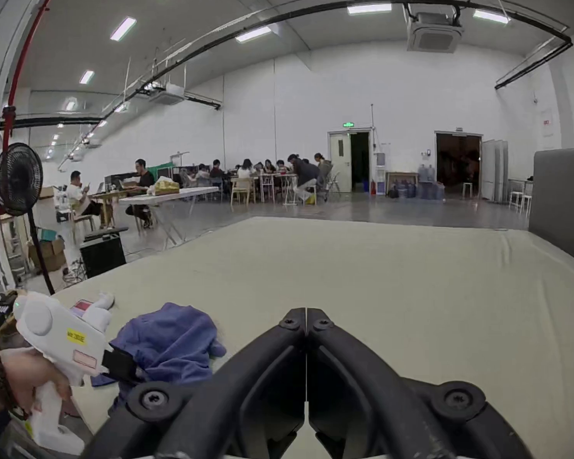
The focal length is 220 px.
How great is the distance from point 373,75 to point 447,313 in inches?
299.72

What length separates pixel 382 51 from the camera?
200.22 inches

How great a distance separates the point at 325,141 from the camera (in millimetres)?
6846

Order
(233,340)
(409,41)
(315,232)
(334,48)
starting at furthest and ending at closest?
(334,48), (409,41), (315,232), (233,340)

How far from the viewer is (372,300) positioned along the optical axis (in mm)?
534

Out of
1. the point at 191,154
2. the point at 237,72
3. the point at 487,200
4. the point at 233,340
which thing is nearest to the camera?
the point at 233,340

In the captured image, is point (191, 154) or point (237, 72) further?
point (191, 154)

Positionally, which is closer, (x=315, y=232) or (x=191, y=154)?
(x=315, y=232)

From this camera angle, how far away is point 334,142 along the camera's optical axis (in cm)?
678.7

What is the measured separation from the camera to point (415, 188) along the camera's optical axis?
17.913 feet

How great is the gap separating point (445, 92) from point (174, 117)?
11.599 meters

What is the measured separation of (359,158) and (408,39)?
14.192 feet

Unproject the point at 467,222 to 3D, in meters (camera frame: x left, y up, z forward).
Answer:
(-3.141, 0.060, 2.981)

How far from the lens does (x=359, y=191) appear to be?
280.30 inches

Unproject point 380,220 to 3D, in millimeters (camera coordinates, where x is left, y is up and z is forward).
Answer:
(-1609, 147, 3565)

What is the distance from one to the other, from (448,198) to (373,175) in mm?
2500

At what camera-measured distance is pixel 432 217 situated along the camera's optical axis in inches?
139.32

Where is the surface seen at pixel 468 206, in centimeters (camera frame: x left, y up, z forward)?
(-453.9, 50.9, 423.7)

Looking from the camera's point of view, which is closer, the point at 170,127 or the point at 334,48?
the point at 334,48

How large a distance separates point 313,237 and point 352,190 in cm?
658.2

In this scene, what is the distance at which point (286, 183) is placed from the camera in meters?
5.430

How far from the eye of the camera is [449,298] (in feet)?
1.546

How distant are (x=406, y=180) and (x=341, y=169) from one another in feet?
7.182
